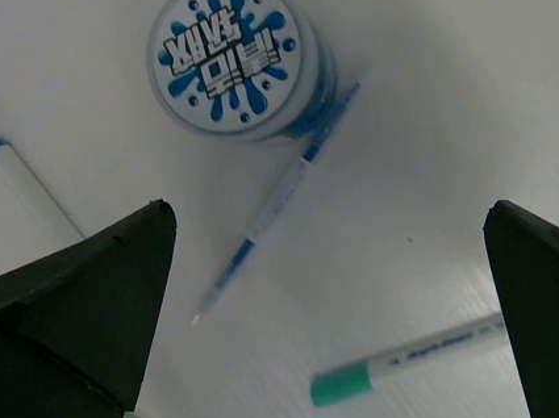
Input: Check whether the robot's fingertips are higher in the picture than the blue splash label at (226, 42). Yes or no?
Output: no
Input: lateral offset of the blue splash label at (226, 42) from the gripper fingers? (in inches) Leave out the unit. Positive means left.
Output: 1.5
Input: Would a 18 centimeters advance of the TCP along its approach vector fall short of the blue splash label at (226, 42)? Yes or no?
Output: no
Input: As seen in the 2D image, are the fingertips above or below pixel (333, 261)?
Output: above
